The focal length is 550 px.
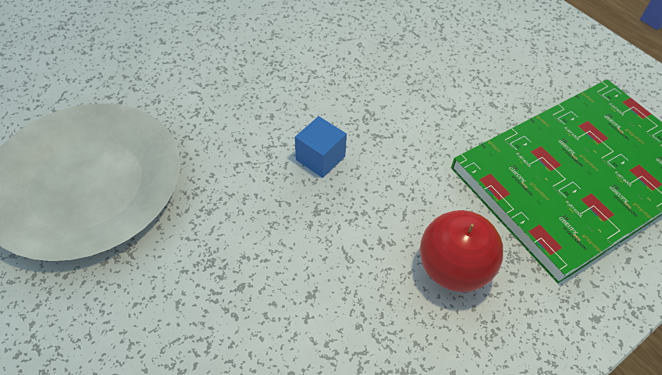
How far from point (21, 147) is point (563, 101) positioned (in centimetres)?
61.8

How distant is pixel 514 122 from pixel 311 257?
295mm

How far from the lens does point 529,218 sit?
541 millimetres

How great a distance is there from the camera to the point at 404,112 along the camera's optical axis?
646 millimetres

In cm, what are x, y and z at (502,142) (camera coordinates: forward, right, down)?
(59.8, 18.6, -4.9)

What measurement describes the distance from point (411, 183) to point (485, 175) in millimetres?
76

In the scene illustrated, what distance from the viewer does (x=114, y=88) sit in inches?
25.89

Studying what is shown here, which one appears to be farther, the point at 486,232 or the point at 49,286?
the point at 49,286

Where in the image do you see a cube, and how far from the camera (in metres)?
[320,146], 0.563 metres

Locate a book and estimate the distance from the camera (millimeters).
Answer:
(572, 177), 572 millimeters

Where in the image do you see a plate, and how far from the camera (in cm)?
(83, 180), 57.3 cm

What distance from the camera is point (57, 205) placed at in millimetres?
555

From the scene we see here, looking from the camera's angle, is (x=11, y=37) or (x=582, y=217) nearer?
(x=582, y=217)

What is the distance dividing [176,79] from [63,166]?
0.553 feet

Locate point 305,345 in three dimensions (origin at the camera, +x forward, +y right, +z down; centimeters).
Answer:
(48.1, -2.2, 13.9)

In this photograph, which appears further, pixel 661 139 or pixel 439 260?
pixel 661 139

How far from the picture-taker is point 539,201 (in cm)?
55.4

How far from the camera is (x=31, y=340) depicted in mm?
479

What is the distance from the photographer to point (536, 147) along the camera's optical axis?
0.595 metres

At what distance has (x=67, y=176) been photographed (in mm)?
576
